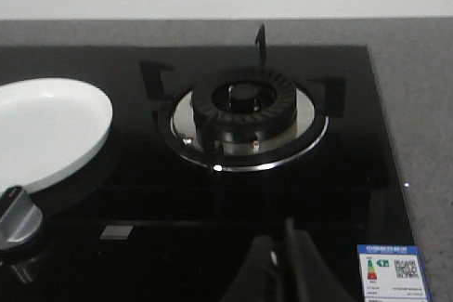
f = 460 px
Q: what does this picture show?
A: it shows a glossy black gas stove top with a burner, a white round pan or dish and a label in the corner.
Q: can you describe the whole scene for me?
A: a shiny black gas cooktop is set in a grey speckled counter, with a round burner and its dark pan supports in view. on the left there's a white round pan or dish with a grey piece near it, partly cut off by the edge. a blue and white sticker with a qr code is on the front right corner, and a dark blurry shape shows at the bottom.
Q: Which lies nearer to the arm's fingertips, the point at 38,136 or the blue-and-white label at 396,285?
A: The blue-and-white label
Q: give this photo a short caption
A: a black gas cooktop with a white round pan or dish on the left.
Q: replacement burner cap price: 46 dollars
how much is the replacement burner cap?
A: 46 dollars
